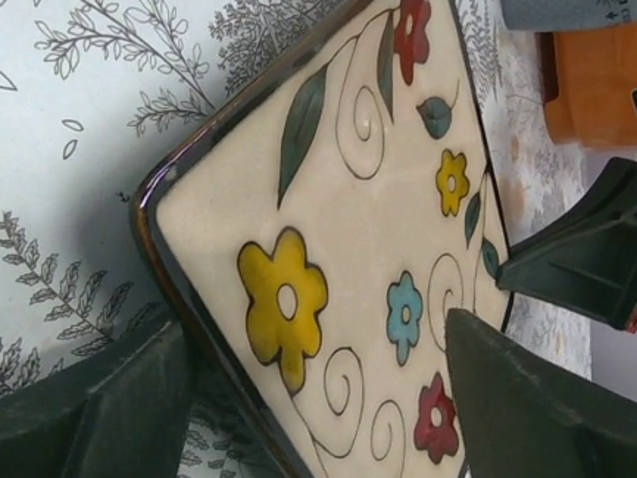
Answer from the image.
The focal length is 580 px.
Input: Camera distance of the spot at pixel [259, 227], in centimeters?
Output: 16.0 cm
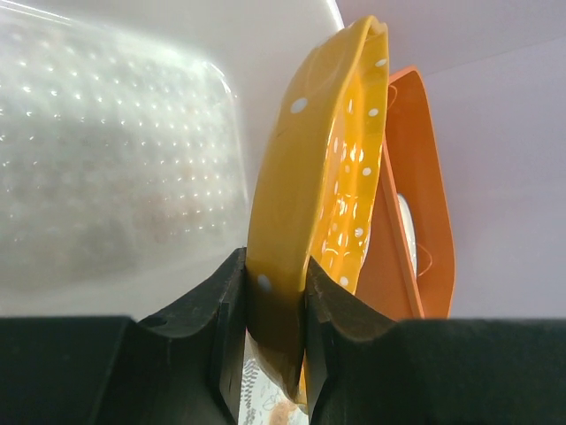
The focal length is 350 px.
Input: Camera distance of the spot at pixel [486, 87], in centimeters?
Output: 61.8 cm
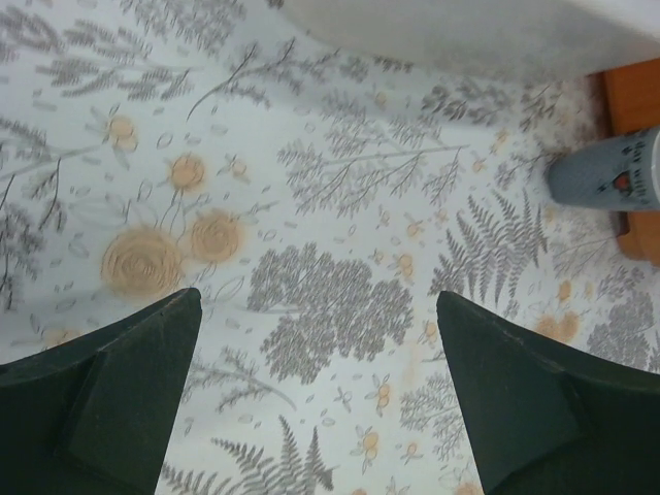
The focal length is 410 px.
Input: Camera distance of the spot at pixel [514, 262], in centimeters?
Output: 36.3 cm
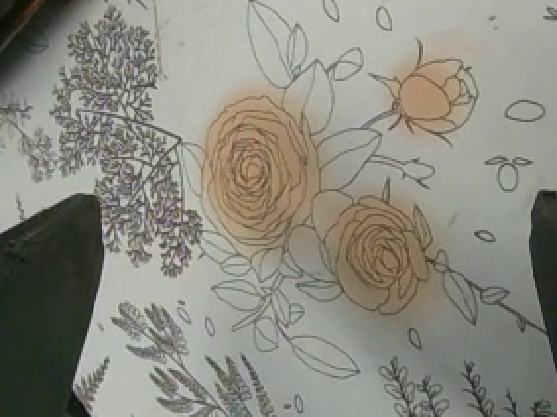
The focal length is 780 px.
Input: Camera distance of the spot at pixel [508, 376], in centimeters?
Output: 16.1 cm
